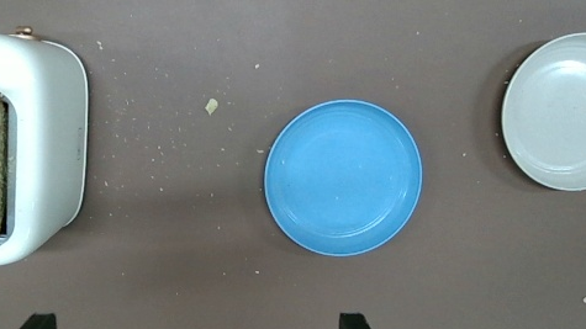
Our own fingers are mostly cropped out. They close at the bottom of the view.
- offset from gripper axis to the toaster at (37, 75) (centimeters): left by 17.0, up by 10.0
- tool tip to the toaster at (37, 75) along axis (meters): 0.291
